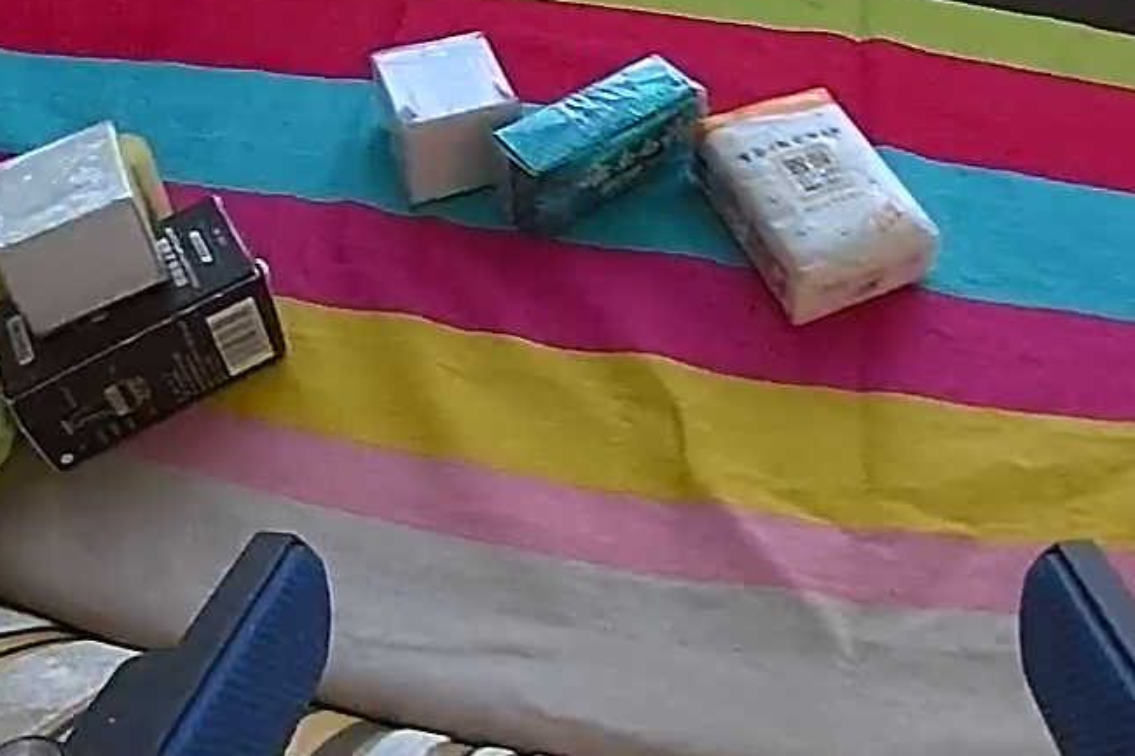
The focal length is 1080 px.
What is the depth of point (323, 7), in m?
0.43
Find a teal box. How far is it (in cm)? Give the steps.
Location: (601, 142)
Edges: (503, 199), (686, 77)
Size in pixels = √((686 − 503)² + (199 − 77)²) = 220 px
Physical size ≈ 7.4 cm
Distance = focal length × physical size / size in pixels = 1080 × 7.4 / 220 = 36.3 cm
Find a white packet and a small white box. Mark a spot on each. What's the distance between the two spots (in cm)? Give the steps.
White packet: at (814, 203), depth ≈ 32.8 cm
Small white box: at (439, 112), depth ≈ 33.7 cm
Difference across the image ≈ 12.2 cm
Depth difference = 33.7 − 32.8 = 0.9 cm
Straight-line distance = √(difference across the image² + depth difference²) = √(12.2² + 0.9²) = 12.2 cm
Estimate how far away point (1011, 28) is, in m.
0.45
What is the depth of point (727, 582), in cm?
27.4
